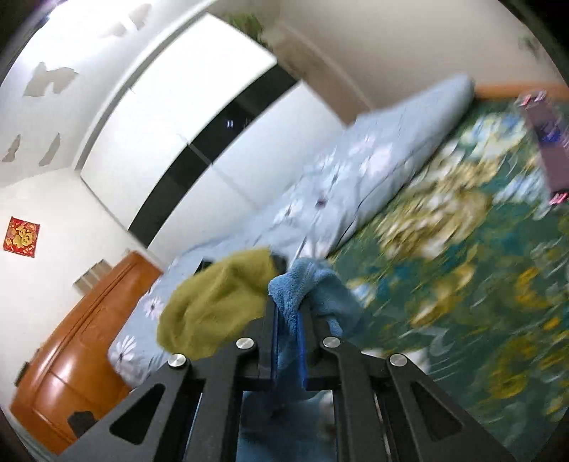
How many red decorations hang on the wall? Just one
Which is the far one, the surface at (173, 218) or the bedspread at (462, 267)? The surface at (173, 218).
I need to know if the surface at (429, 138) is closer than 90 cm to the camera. Yes.
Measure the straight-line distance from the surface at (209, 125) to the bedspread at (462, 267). 185 cm.
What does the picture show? A tilted view of a room where a black gripper holds a blue cloth above floral bedding, with an olive bundle of fabric and a white cabinet with a black stripe behind.
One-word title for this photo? Bedroom
